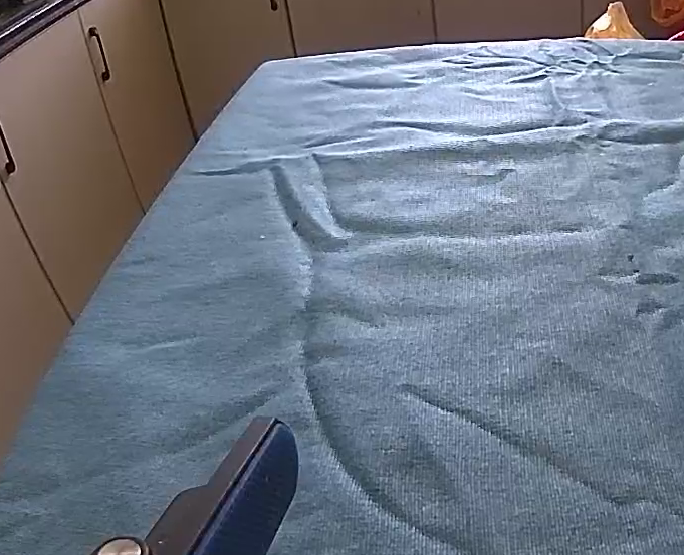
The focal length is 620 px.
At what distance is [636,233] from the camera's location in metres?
0.300

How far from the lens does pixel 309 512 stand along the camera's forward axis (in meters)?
0.218

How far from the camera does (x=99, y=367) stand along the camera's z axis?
0.990ft

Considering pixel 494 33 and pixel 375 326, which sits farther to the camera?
pixel 494 33

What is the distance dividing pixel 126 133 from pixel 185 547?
4.790ft

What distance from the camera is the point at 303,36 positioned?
1.505 meters

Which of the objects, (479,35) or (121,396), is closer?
(121,396)

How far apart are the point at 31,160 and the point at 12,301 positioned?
10.27 inches

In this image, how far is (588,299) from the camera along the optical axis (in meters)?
0.273

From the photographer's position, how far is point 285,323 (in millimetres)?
302

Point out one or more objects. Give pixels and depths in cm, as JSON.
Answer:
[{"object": "blue-clothed tabletop", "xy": [519, 291], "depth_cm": 28.7}]

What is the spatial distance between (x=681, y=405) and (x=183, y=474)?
0.205 metres

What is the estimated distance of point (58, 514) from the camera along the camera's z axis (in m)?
0.236

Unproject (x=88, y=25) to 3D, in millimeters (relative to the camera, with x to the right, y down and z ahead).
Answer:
(-594, -532, 1215)

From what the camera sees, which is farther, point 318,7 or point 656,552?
point 318,7

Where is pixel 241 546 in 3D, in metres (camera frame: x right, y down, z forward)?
(-0.018, 0.043, 0.094)

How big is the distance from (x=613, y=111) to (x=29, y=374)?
1060 mm

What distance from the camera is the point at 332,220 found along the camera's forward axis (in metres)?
0.363
